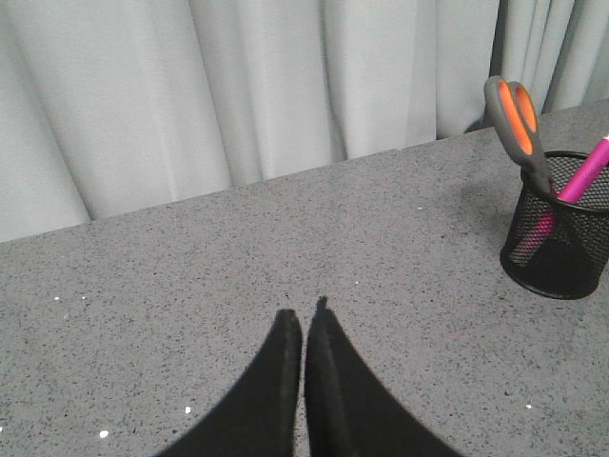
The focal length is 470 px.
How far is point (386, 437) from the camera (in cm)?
6.4
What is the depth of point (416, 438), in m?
0.064
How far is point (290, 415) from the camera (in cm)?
7.0
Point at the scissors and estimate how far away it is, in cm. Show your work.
Position in the image: (510, 107)
Opposite edges: (498, 76), (542, 192)
Size in the image = √((542 - 498)² + (192 - 76)²) = 124 px
Actual size ≈ 9.6 cm
Distance from the camera = focal length · actual size / size in the image = 470 · 9.6 / 124 = 36.4 cm
